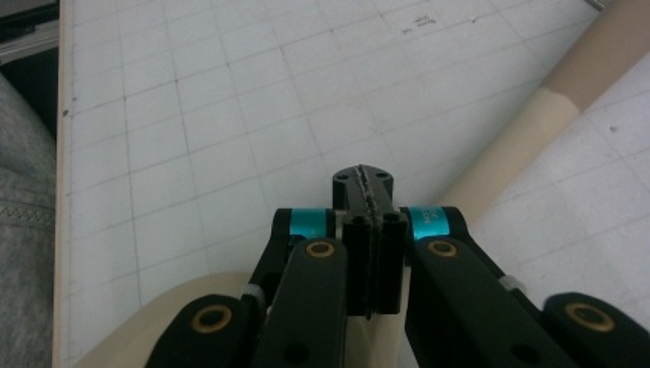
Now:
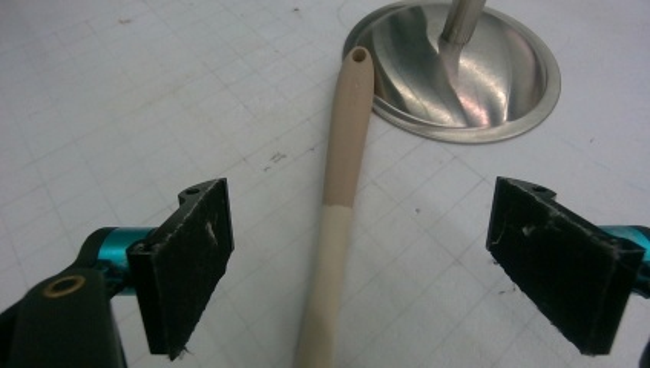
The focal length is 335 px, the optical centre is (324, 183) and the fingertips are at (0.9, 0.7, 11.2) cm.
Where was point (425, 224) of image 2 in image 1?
[620, 148]
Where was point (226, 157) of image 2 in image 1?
[358, 8]
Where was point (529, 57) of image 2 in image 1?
out of view
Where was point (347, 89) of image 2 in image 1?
out of view
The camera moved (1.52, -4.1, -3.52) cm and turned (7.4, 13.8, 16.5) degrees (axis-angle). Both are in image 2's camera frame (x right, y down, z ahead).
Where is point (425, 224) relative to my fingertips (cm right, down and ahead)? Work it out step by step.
Match in image 1: (620, 148)
Lens distortion: small
Corrected for the turn = (620, 148) rotated by (-7.4, -13.8, -16.5) degrees = (485, 134)
Shift in y = 134 − 224 = -90 px
Pixels from centre = 134 − 183 = -49 px
Depth = (focal length × move down − pixels from centre × move ahead) / shift = (335 × (-4.1) − (-49) × (-3.52)) / (-90) = (-1373.5 − 172.48) / (-90) = -1545.98 / (-90) = 17.2 cm
Right of the camera = (x − centre x) × depth / focal length = (425 − 324) × 17.2 / 335 = 5.2 cm
Down from the camera = (y − centre y) × depth / focal length = (224 − 183) × 17.2 / 335 = 2.1 cm
From the fingertips = (right, down, depth) − fingertips = (5.2, 2.1, 17.2) − (0.9, 0.7, 11.2) = (4.3, 1.4, 6.0) cm
Between the fingers? no
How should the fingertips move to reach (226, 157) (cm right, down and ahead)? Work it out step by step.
Match in image 1: (358, 8)
Lens distortion: small
Corrected for the turn = (358, 8) rotated by (-7.4, -13.8, -16.5) degrees = (235, 65)
Shift in y = 65 − 157 = -92 px
Pixels from centre = 65 − 183 = -118 px
Depth = (focal length × move down − pixels from centre × move ahead) / shift = (335 × (-4.1) − (-118) × (-3.52)) / (-92) = (-1373.5 − 415.36) / (-92) = -1788.86 / (-92) = 19.4 cm
Right of the camera = (x − centre x) × depth / focal length = (226 − 324) × 19.4 / 335 = -5.7 cm
Down from the camera = (y − centre y) × depth / focal length = (157 − 183) × 19.4 / 335 = -1.5 cm
From the fingertips = (right, down, depth) − fingertips = (-5.7, -1.5, 19.4) − (0.9, 0.7, 11.2) = (-6.6, -2.2, 8.2) cm
Between the fingers? no
